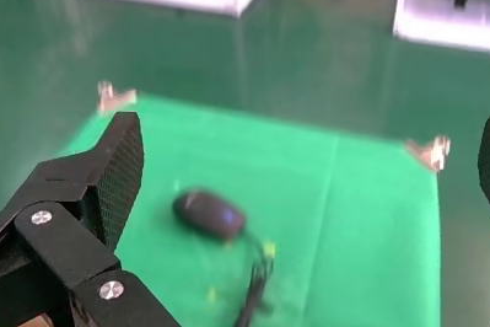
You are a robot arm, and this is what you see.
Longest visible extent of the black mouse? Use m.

0.093

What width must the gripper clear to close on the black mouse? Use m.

0.048

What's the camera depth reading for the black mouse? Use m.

0.668

